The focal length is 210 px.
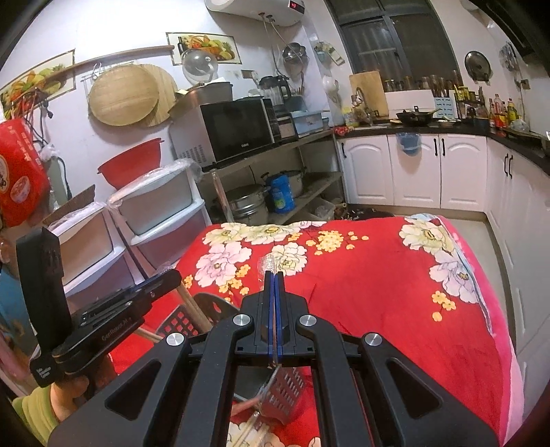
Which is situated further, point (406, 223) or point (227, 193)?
point (227, 193)

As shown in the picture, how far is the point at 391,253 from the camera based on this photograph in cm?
39.3

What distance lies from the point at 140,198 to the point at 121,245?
7.23 inches

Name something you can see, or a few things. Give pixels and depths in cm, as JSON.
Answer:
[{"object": "holder", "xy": [289, 389], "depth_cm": 17.8}]

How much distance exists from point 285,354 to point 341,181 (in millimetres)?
1777

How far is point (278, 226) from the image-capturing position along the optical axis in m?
0.642

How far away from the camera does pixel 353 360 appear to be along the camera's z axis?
63mm

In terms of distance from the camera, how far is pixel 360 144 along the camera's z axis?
1.464m

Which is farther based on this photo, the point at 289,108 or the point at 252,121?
the point at 289,108

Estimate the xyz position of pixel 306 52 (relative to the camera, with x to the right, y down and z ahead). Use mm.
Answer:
(312, -1613, 1445)

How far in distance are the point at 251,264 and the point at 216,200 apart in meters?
0.643

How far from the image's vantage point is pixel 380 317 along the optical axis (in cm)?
27.6

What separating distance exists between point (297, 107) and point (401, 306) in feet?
5.200

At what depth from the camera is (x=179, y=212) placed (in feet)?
2.438

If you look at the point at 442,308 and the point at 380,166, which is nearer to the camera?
the point at 442,308

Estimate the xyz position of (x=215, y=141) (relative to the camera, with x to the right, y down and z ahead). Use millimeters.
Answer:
(-235, -346, 788)

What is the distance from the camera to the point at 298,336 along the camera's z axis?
7.4cm

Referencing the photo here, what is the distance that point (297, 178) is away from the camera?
1.275 m
